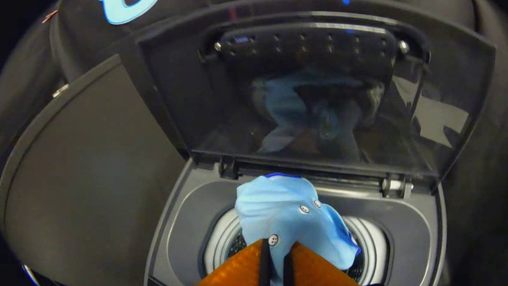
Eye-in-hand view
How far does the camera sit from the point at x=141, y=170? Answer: I'd estimate 25.8 centimetres.
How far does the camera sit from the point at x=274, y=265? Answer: I'd estimate 9.8 centimetres.
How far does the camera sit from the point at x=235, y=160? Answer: I'd estimate 27.1 centimetres.
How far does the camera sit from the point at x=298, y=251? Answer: I'd estimate 10.9 centimetres.
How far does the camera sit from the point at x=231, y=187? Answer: I'd estimate 27.0 centimetres.
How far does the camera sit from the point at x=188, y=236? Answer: I'd estimate 25.5 centimetres.
